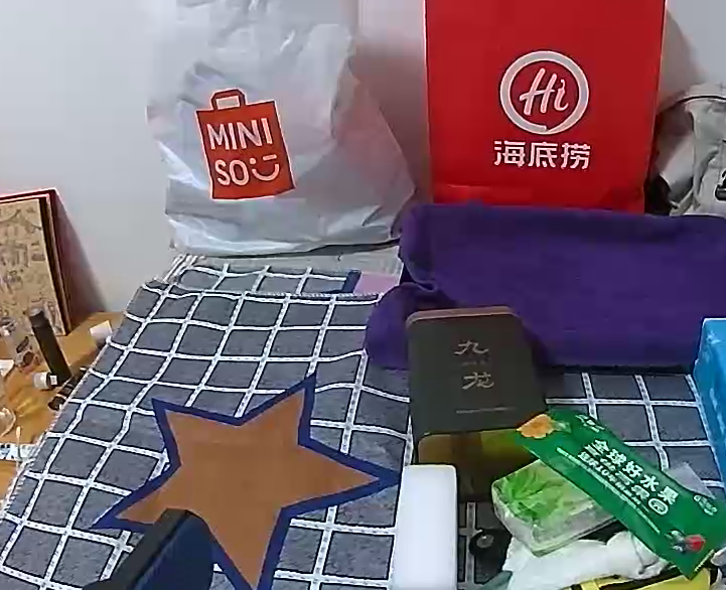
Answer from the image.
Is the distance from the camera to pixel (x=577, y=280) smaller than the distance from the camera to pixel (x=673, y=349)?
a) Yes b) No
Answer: b
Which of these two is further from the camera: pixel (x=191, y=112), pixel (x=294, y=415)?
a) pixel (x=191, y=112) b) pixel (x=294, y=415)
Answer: a
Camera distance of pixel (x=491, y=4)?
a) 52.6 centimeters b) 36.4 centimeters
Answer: a
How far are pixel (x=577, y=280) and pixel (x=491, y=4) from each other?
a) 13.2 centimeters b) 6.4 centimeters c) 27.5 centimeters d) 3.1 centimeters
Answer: c
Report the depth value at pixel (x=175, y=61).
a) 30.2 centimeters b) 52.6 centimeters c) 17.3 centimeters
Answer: b
